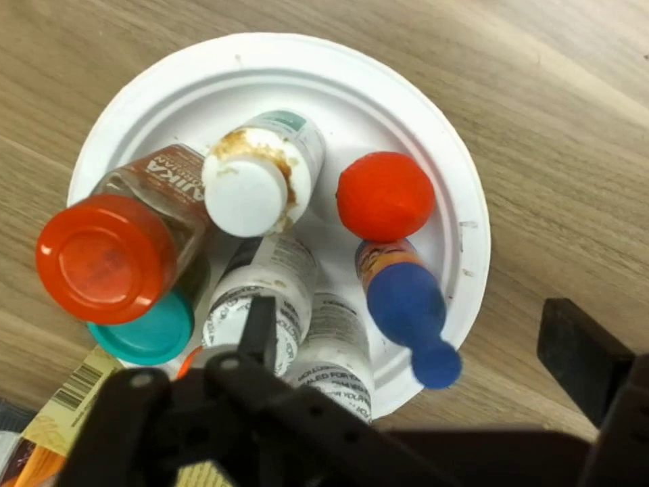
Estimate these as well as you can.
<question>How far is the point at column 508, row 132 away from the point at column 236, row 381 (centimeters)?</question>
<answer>Roughly 19.5 centimeters.</answer>
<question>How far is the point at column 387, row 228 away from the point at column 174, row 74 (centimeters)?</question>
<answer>Roughly 12.0 centimeters.</answer>
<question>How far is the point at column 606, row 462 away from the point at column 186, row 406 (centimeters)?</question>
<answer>Roughly 8.1 centimeters.</answer>
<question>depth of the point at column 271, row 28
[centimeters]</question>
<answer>Roughly 23.5 centimeters.</answer>
